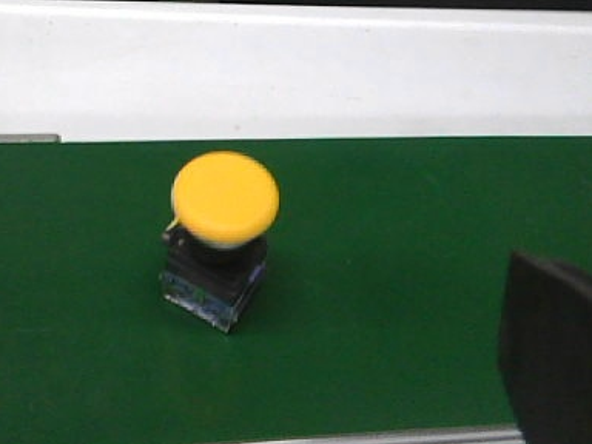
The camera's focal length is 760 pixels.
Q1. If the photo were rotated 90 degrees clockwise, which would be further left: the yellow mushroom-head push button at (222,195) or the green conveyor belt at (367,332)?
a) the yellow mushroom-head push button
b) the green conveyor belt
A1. b

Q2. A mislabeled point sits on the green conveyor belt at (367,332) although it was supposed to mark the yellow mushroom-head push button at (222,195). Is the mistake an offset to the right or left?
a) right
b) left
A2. a

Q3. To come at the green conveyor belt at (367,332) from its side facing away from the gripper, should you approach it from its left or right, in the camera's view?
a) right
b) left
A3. a

